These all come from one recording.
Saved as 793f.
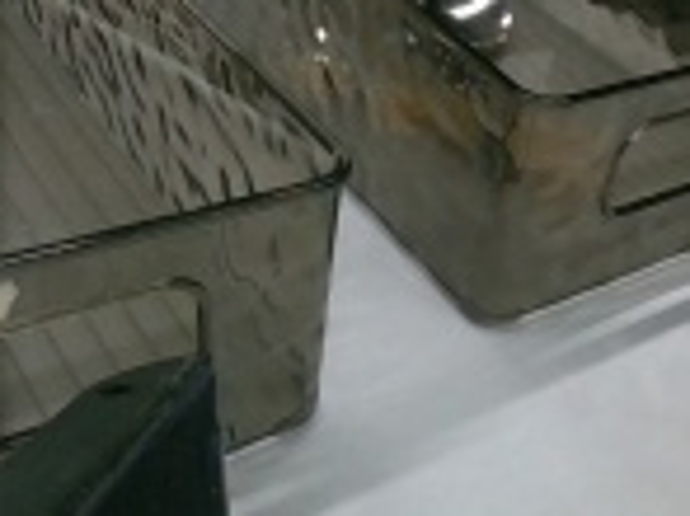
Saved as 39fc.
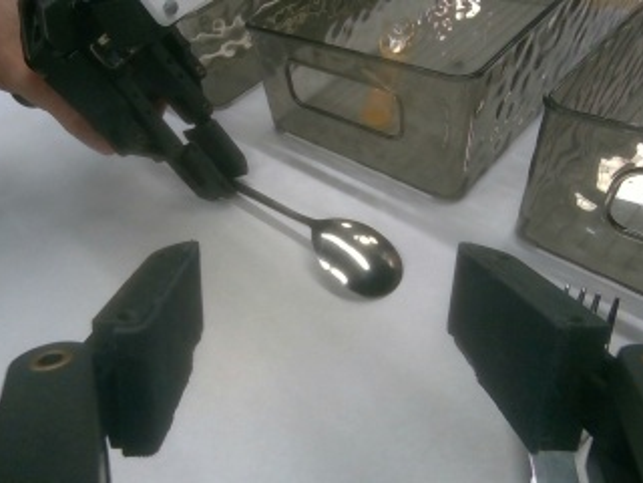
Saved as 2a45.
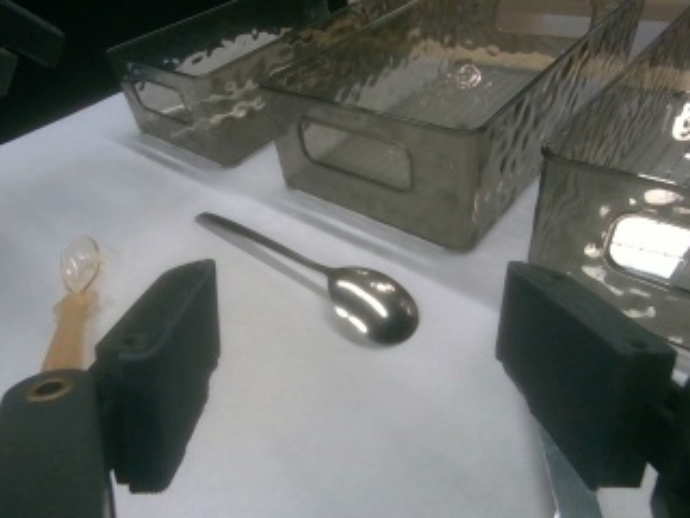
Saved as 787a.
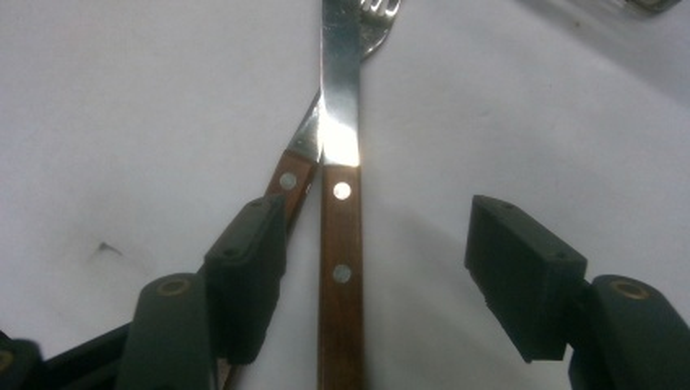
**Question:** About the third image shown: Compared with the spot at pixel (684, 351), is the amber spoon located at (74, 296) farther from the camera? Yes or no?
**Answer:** yes

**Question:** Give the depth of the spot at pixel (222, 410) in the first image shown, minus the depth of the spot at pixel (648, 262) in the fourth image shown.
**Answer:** 11.5 cm

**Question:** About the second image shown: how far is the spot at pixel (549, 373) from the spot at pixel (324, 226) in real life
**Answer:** about 16.8 cm

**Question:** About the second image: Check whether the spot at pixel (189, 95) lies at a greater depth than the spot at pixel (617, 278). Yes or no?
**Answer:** yes

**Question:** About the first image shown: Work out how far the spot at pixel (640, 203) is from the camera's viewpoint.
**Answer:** about 29.3 cm

